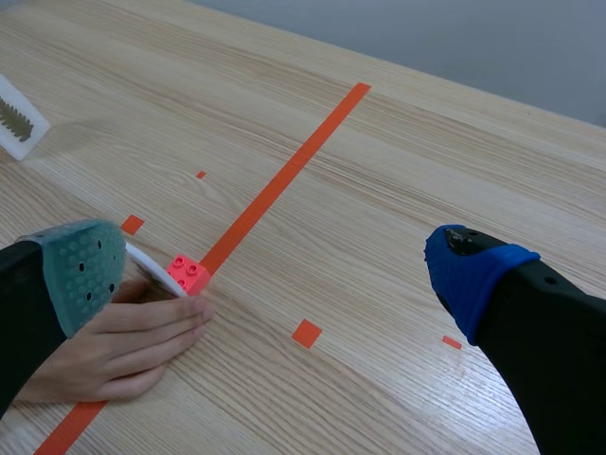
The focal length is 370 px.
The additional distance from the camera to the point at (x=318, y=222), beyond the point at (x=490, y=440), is 0.110m.
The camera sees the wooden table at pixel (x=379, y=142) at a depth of 0.435m.
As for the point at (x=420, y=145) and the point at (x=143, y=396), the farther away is the point at (x=420, y=145).
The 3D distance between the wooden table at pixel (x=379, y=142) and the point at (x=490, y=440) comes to 0.309m.
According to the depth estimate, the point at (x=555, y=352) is 0.070m from the camera.
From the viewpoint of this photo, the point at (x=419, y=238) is 0.361m away.
